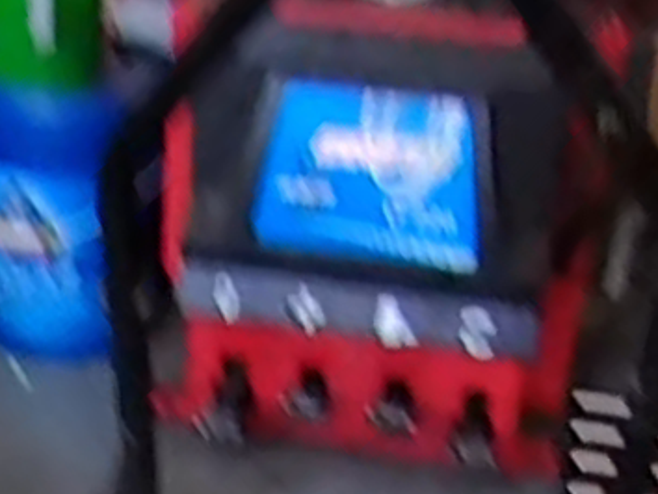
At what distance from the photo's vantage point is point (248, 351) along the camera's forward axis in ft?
4.699

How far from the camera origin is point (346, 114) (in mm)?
1247

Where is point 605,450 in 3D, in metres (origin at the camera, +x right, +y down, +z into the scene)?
(0.315, 0.233, 1.379)

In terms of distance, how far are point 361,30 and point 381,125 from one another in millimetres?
120

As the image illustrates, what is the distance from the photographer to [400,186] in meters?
1.263

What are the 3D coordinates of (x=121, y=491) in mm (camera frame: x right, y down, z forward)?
(-199, 235, 1140)

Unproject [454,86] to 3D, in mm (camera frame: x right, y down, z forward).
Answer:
(131, -169, 1265)

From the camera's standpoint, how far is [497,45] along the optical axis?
46.92 inches

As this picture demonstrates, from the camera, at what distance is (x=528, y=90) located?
3.908 feet

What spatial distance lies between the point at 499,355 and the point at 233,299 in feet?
0.985

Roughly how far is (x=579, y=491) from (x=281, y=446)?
1.121 feet

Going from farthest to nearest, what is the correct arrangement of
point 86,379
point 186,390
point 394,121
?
point 86,379
point 186,390
point 394,121

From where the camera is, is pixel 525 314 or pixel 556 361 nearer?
pixel 525 314

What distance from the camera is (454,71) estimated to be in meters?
1.242

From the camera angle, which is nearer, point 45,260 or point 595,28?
point 595,28

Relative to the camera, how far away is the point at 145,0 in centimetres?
201.3

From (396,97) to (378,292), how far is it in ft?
0.699

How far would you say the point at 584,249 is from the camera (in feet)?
4.618

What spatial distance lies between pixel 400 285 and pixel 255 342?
220 mm

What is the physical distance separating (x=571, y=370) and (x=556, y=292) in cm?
12.8

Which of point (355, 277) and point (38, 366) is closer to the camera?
point (355, 277)

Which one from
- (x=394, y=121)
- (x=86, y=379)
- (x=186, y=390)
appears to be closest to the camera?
(x=394, y=121)

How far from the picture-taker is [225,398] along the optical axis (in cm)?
147.6
